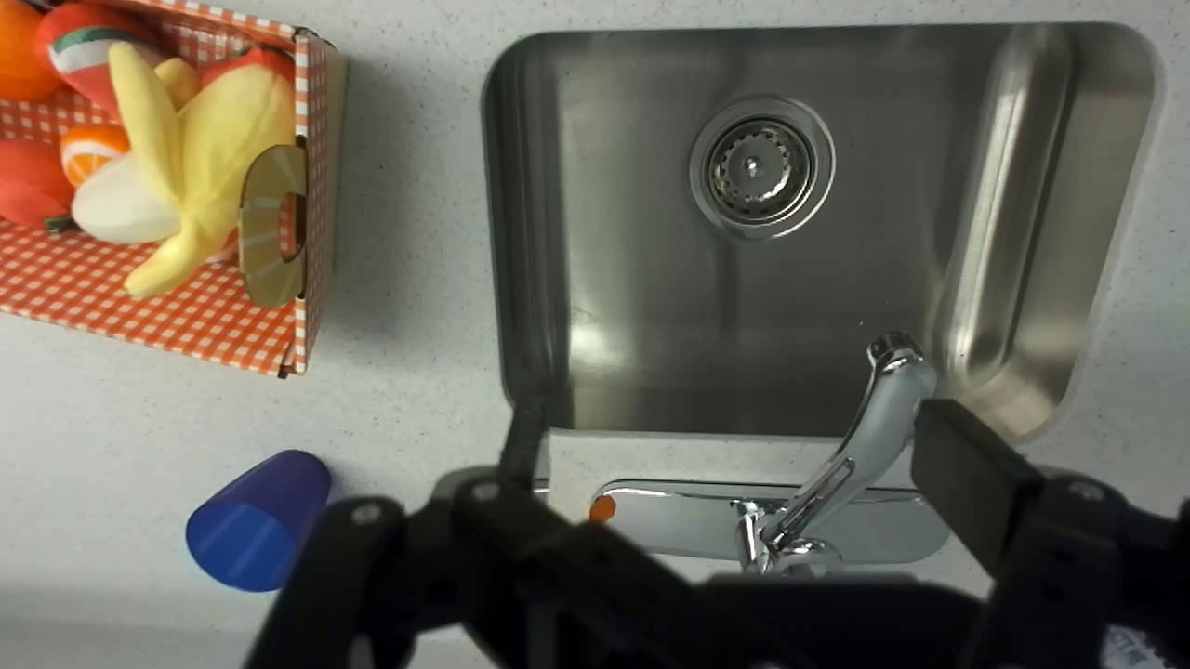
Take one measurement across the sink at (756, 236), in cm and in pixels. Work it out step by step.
Real size ~ 39.3 cm
Endpoints: (492, 240), (1116, 231)
Apparent size = sqrt((1116 - 492)**2 + (240 - 231)**2) = 624 px
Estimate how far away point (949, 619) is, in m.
0.089
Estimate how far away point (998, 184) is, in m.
0.529
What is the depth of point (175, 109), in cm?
33.8
